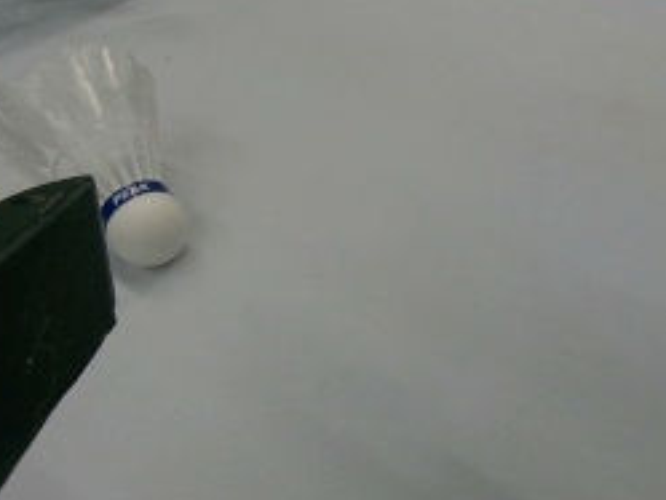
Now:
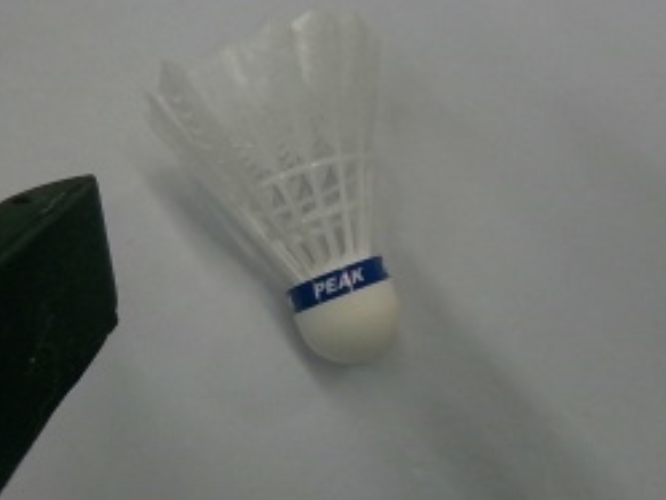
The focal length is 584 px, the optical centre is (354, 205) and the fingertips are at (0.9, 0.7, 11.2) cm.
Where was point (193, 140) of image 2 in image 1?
[19, 129]
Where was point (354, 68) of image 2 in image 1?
[129, 76]
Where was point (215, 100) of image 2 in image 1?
[30, 94]
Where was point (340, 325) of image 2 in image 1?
[135, 227]
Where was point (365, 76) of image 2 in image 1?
[139, 84]
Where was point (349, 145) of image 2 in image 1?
[130, 117]
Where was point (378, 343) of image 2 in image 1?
[168, 238]
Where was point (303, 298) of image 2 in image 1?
[108, 210]
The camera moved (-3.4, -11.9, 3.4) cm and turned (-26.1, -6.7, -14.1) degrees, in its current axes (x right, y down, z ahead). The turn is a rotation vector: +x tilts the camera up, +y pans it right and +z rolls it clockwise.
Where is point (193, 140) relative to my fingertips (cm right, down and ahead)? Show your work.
Match in image 1: (19, 129)
Lens distortion: small
Without the rotation = (19, 129) rotated by (26.1, 6.7, 14.1) degrees = (112, -256)
Parallax in y = -256 - 140 = -396 px
Pixels from centre = -256 - 205 = -461 px
Depth = (focal length * move down - pixels from centre * move ahead) / parallax = (584 * (-11.9) - (-461) * 3.4) / (-396) = (-6949.6 - (-1567.4)) / (-396) = -5382.2 / (-396) = 13.6 cm
Right of the camera = (x - centre x) * depth / focal length = (193 - 354) * 13.6 / 584 = -3.7 cm
Down from the camera = (y - centre y) * depth / focal length = (140 - 205) * 13.6 / 584 = -1.5 cm
Offset = (right, down, depth) - fingertips = (-3.7, -1.5, 13.6) - (0.9, 0.7, 11.2) = (-4.6, -2.2, 2.4) cm
Between the fingers? no
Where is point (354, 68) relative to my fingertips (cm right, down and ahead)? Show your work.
Match in image 1: (129, 76)
Lens distortion: small
Without the rotation = (129, 76) rotated by (26.1, 6.7, 14.1) degrees = (240, -306)
Parallax in y = -306 - 68 = -374 px
Pixels from centre = -306 - 205 = -511 px
Depth = (focal length * move down - pixels from centre * move ahead) / parallax = (584 * (-11.9) - (-511) * 3.4) / (-374) = (-6949.6 - (-1737.4)) / (-374) = -5212.2 / (-374) = 13.9 cm
Right of the camera = (x - centre x) * depth / focal length = (354 - 354) * 13.9 / 584 = 0.0 cm
Down from the camera = (y - centre y) * depth / focal length = (68 - 205) * 13.9 / 584 = -3.3 cm
Offset = (right, down, depth) - fingertips = (0.0, -3.3, 13.9) - (0.9, 0.7, 11.2) = (-0.9, -4.0, 2.7) cm
Between the fingers? no
